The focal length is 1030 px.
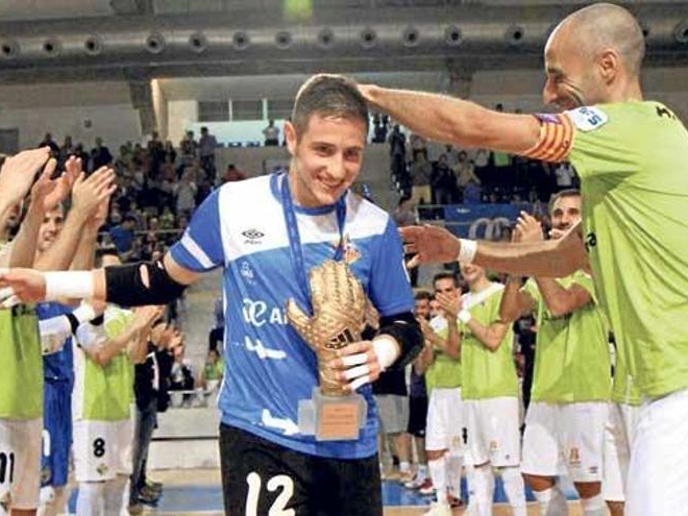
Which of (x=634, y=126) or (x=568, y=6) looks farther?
(x=568, y=6)

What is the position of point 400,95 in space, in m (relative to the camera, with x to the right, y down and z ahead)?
(0.19, -0.55, 3.52)

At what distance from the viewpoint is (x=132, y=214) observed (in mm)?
22452

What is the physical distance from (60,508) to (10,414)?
102 inches

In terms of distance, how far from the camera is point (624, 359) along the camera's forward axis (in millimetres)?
3748

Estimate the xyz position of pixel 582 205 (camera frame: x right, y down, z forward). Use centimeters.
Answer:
(88, -19, 384)

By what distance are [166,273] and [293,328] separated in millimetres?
572

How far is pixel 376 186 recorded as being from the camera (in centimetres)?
2760

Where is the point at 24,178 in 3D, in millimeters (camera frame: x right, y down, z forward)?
(-1193, -296, 3806)

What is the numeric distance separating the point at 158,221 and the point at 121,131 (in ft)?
25.3

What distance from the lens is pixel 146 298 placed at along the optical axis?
3753mm

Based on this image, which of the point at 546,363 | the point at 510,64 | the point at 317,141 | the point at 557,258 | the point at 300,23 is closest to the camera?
the point at 317,141

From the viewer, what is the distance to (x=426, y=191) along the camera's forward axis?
80.8 ft

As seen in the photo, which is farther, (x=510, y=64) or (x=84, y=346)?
(x=510, y=64)

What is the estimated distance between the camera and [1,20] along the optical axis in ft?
81.4

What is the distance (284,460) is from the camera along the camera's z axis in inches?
137

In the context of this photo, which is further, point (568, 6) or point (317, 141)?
point (568, 6)

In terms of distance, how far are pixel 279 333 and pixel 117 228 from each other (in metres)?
17.3

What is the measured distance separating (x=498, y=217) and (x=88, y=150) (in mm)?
12680

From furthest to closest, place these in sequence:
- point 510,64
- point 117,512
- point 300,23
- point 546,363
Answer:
point 510,64 → point 300,23 → point 117,512 → point 546,363

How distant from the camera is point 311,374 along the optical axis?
353cm

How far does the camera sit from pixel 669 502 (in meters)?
3.41

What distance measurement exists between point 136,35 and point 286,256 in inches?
777
